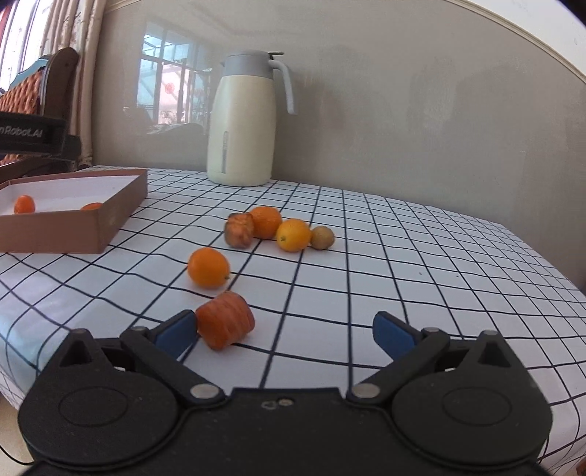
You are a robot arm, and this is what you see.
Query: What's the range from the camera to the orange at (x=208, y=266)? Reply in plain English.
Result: 7.7 inches.
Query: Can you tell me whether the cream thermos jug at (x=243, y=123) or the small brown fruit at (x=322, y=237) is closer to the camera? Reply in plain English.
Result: That would be the small brown fruit.
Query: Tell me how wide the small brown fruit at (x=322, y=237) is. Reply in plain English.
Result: Approximately 1.0 inches.
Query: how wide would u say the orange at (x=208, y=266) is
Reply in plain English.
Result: Probably around 1.3 inches.
